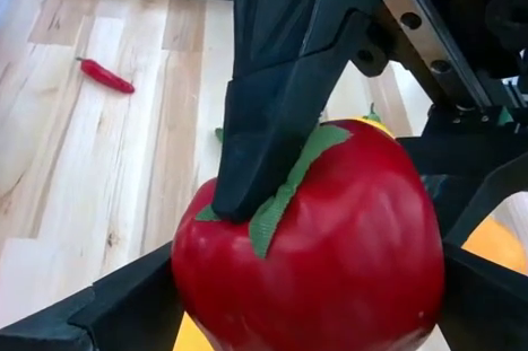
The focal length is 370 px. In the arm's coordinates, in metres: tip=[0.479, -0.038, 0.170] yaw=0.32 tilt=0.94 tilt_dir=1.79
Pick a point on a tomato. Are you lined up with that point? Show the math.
Tomato: at (312, 259)
Spot straight below the gripper: (305, 258)
Gap right in the image ~ -0.008 m
Gap up in the image ~ -0.017 m
Image right, in the arm's axes = (cos(yaw), sin(yaw)) = (cos(0.32), sin(0.32)) = (0.949, 0.315)
Image up, in the arm's axes = (-sin(yaw), cos(yaw)) = (-0.315, 0.949)
Move = gap right * image right + gap up * image up = -0.008 * (0.949, 0.315) + (-0.017) * (-0.315, 0.949) = (-0.002, -0.019) m
Goal = tip + move = (0.479, -0.038) + (-0.002, -0.019) = (0.477, -0.057) m
Length of the move = sqrt((-0.002)**2 + (-0.019)**2) = 0.019 m
Lined up (within 0.02 m)? 0.019 < 0.02, so yes
